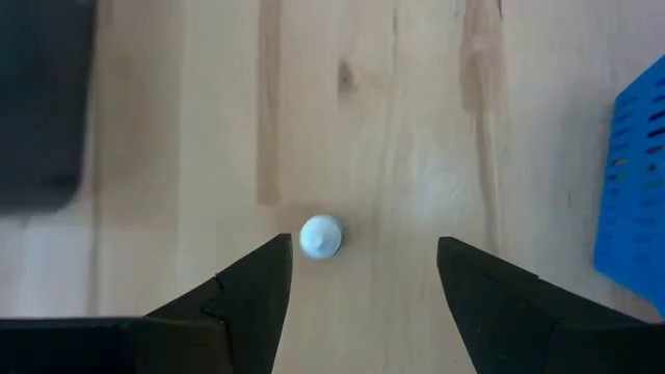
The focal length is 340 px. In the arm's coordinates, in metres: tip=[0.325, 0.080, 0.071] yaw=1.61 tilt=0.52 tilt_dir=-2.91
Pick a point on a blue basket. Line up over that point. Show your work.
Blue basket: at (629, 259)
Going straight down, the gripper lands at: (369, 247)
Error right in the picture ≈ 0.104 m
Error up in the picture ≈ -0.005 m
Picture right, in the arm's axes = (cos(yaw), sin(yaw)) = (cos(1.61), sin(1.61)) = (-0.039, 0.999)
Picture up, in the arm's axes = (-sin(yaw), cos(yaw)) = (-0.999, -0.039)
Move = error right × picture right + error up × picture up = 0.104 × (-0.039, 0.999) + (-0.005) × (-0.999, -0.039) = (0.001, 0.104) m
Target = tip + move = (0.325, 0.080) + (0.001, 0.104) = (0.326, 0.184) m
Distance to move = √(0.001² + 0.104²) = 0.104 m
Lined up before moving (within 0.02 m)? 0.104 ≥ 0.02, so no
